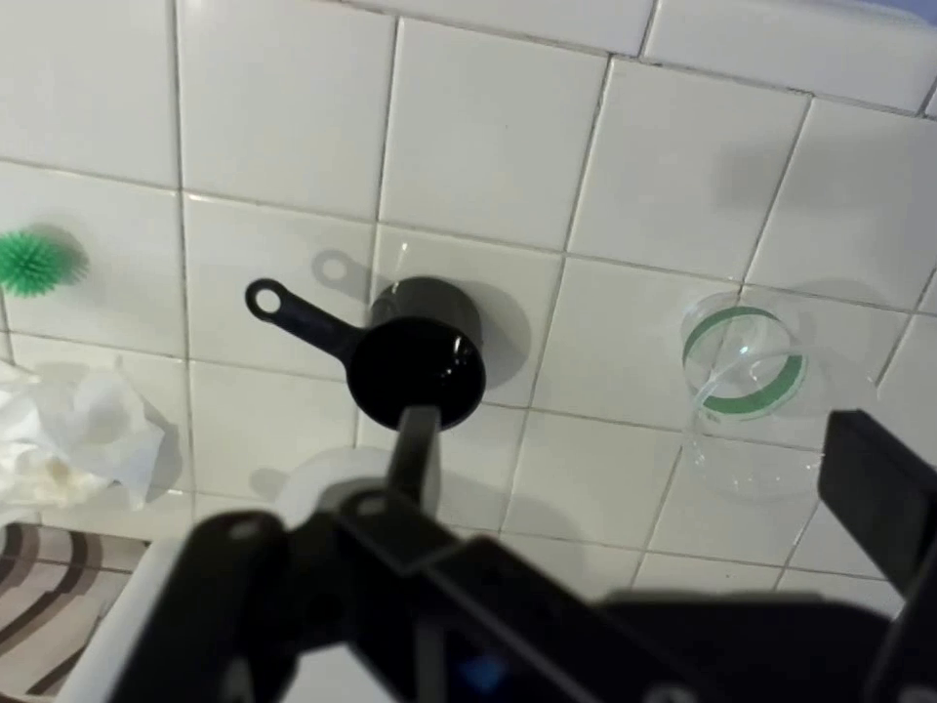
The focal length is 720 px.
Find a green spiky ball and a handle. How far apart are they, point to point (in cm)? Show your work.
Green spiky ball: pixel (27, 264), depth ≈ 39.5 cm
Handle: pixel (313, 322), depth ≈ 37.6 cm
Difference in the image plane ≈ 16.6 cm
Depth difference = 39.5 - 37.6 = 1.9 cm
Distance = √(difference in the image plane² + depth difference²) = √(16.6² + 1.9²) = 16.7 cm
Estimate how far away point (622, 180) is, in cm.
40.3
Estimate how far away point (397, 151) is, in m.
0.395
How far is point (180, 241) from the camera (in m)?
0.419
